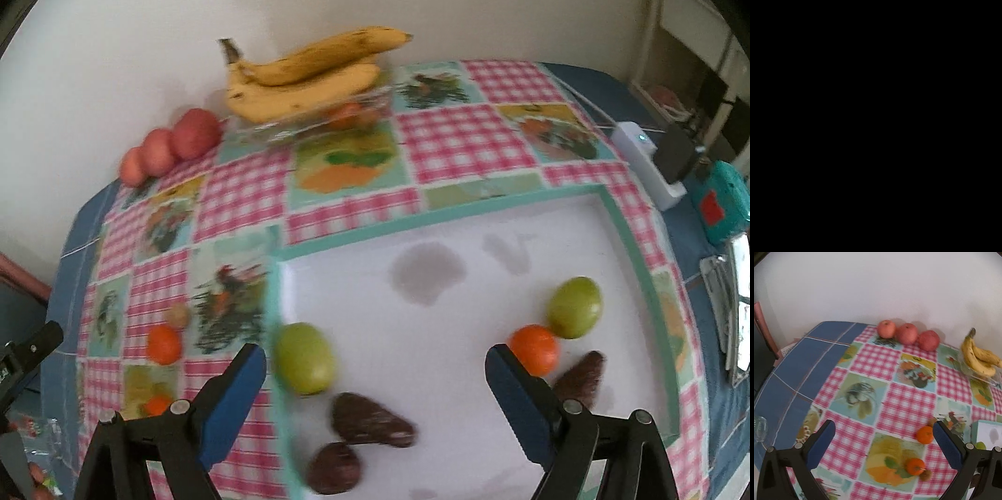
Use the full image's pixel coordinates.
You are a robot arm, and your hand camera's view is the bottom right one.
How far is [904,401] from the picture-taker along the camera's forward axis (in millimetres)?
270

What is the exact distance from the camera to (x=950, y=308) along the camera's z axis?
1.021 ft

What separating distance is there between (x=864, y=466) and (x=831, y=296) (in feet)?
2.08

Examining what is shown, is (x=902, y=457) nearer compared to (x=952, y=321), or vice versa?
(x=902, y=457)

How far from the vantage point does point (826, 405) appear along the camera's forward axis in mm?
263

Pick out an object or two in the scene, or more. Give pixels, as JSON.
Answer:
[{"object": "tray", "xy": [995, 433]}]

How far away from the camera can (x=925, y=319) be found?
1.261ft

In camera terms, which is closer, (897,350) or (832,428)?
(832,428)

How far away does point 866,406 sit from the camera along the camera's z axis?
0.860 feet

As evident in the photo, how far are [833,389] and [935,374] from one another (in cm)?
28.9

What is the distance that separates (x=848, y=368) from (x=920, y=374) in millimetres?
206

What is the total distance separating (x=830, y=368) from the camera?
33.3cm

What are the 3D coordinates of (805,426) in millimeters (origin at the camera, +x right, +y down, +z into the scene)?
(-180, 118, 227)

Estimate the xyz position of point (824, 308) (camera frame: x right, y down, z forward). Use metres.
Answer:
(-0.273, -0.350, 0.480)

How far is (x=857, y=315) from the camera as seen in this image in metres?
0.47

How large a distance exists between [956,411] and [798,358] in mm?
545

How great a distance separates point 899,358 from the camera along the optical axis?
13.76 inches
